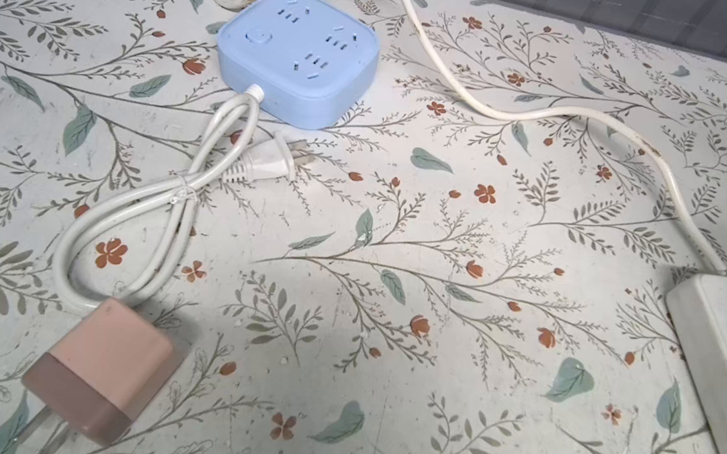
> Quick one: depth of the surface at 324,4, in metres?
0.339 metres
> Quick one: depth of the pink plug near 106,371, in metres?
0.184 metres
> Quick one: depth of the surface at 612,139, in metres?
0.358 metres
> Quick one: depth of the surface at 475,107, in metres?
0.345 metres
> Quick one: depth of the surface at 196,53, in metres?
0.334 metres
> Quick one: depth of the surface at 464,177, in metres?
0.310 metres
